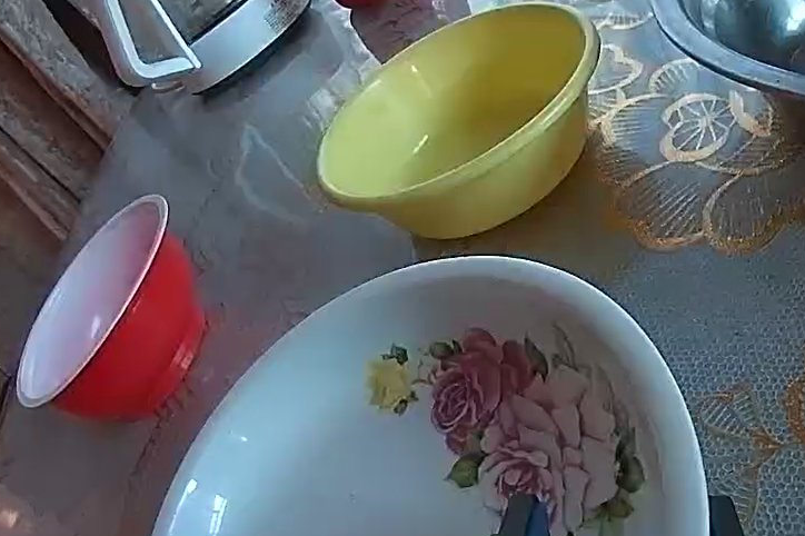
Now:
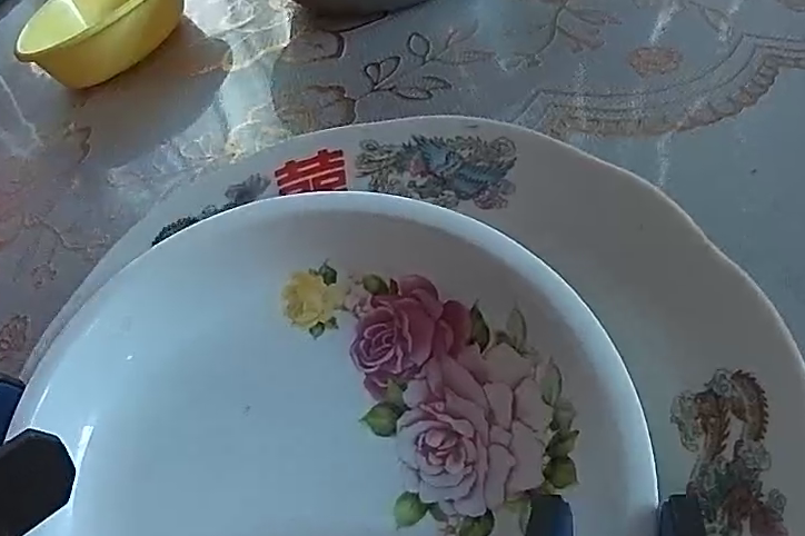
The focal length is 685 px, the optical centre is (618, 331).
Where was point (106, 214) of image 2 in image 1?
hidden
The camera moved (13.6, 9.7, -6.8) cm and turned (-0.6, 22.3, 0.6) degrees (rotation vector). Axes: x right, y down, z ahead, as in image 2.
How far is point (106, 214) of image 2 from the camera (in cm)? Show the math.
In image 1: hidden, so can't triangulate
Depth by eye ≈ 22.1 cm
